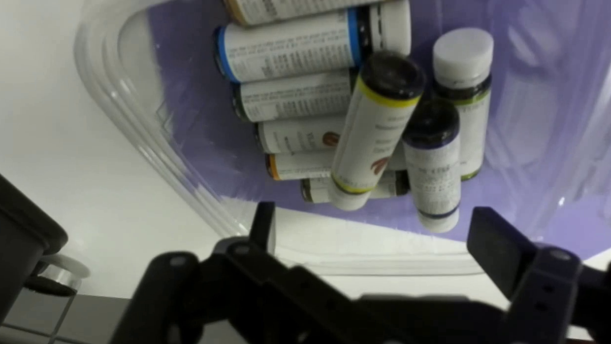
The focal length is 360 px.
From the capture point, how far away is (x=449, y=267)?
342 mm

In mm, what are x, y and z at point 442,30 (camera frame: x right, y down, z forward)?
(57, -59, 152)

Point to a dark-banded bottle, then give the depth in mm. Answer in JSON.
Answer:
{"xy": [432, 174], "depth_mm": 161}

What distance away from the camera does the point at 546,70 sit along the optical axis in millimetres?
161

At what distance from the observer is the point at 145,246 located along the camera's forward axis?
392mm

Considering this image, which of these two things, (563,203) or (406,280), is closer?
(563,203)

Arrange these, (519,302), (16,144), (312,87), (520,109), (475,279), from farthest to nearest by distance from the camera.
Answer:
(475,279), (16,144), (520,109), (312,87), (519,302)

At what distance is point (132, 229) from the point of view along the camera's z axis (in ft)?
1.177

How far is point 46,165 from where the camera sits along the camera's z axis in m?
0.281

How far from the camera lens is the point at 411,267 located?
1.163 feet

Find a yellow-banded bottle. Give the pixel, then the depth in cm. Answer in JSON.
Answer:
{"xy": [375, 135], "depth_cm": 13.8}

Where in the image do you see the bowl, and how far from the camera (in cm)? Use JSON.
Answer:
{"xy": [157, 156], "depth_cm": 25.1}

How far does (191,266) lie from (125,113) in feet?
0.497

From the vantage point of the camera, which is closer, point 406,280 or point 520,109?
point 520,109

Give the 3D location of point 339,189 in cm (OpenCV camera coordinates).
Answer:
(1.6, 0.9, 17.3)

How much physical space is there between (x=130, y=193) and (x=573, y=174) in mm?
317

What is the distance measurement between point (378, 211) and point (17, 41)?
24.0cm

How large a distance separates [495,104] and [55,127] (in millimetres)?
266

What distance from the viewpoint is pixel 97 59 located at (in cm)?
18.9

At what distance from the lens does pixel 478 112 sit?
0.513ft
